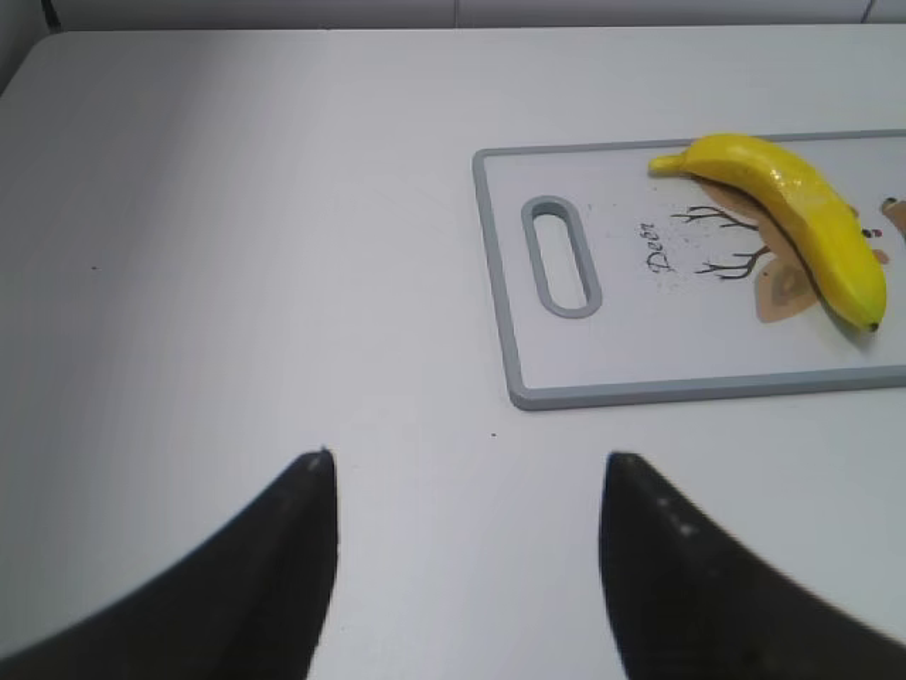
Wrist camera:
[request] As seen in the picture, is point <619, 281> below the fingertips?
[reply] No
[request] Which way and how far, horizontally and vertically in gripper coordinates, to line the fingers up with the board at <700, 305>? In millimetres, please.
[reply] Right 148 millimeters; down 71 millimeters
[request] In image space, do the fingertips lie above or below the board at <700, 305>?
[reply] Below
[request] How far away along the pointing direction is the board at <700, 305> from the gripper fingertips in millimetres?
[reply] 311 millimeters
